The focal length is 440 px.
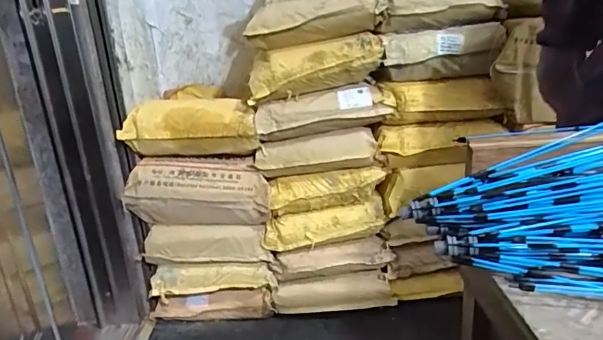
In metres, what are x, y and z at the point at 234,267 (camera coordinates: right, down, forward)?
(-0.225, 0.326, 1.483)

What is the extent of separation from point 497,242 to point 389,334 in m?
1.143

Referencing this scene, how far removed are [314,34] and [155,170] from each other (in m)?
0.648

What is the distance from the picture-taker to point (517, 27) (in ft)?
4.620

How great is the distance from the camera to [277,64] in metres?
1.326

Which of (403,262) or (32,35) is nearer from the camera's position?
(32,35)

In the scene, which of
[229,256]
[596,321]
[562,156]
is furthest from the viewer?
[229,256]

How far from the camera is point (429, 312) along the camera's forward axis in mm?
1483

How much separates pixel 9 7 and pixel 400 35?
113.3 centimetres

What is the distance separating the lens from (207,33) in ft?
5.352

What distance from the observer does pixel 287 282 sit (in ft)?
4.971

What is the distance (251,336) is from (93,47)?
1035mm

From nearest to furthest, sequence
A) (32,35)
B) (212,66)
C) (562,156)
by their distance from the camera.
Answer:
(562,156), (32,35), (212,66)

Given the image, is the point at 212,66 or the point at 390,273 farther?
the point at 212,66

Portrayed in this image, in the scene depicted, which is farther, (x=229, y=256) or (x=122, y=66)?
(x=229, y=256)

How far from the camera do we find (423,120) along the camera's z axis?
4.773 ft

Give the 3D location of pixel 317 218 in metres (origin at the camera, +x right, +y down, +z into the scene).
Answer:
(0.053, 0.160, 1.472)

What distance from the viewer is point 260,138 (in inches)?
54.90

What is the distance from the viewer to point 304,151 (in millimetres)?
1425

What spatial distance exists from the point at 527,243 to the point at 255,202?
1.109 m

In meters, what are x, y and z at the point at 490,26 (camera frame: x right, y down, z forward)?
(0.623, -0.472, 1.458)

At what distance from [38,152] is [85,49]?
36.8 centimetres

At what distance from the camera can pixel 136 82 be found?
1.561m
